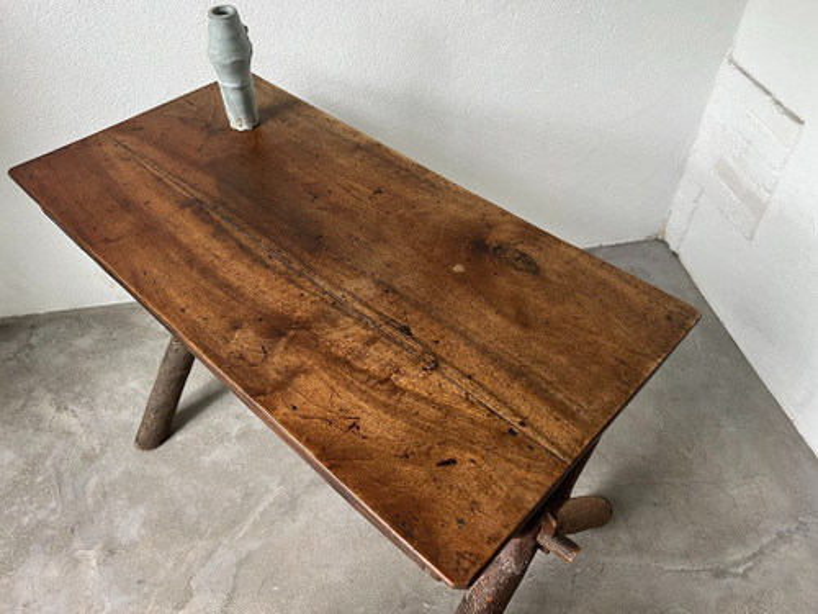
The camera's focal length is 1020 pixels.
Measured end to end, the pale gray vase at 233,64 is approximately 0.2 m.
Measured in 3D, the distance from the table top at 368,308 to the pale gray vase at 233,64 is 0.5 m.
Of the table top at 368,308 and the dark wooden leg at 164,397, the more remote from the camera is the dark wooden leg.
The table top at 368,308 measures 0.5 m across.
